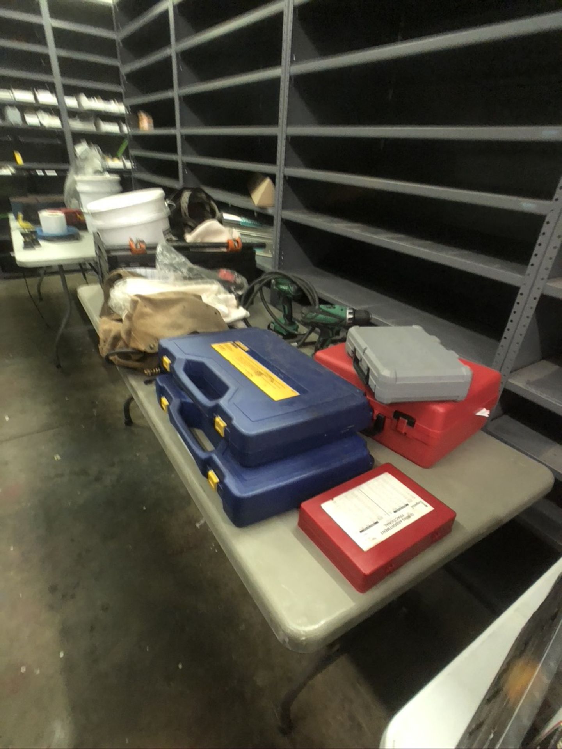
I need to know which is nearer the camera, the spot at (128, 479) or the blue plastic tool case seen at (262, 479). blue plastic tool case seen at (262, 479)
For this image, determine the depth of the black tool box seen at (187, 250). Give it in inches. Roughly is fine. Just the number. 63
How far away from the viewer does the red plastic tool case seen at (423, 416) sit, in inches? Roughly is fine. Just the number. 36
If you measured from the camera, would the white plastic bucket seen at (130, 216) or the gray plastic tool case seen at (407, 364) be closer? gray plastic tool case
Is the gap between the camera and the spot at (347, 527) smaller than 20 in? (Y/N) N
